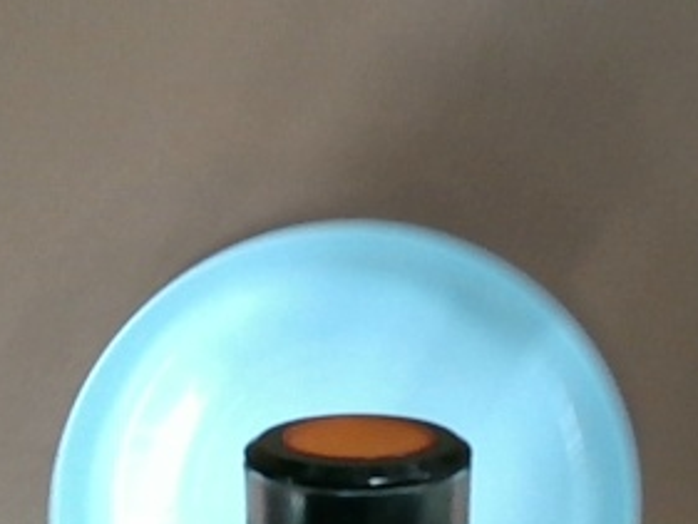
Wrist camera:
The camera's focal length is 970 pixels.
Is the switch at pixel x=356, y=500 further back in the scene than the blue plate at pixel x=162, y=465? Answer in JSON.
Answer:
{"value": false}
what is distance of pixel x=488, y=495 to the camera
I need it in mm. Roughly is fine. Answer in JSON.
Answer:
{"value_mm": 310}
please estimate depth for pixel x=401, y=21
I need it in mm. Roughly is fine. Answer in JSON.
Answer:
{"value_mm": 317}
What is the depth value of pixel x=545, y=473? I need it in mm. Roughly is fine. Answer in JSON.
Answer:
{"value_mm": 311}
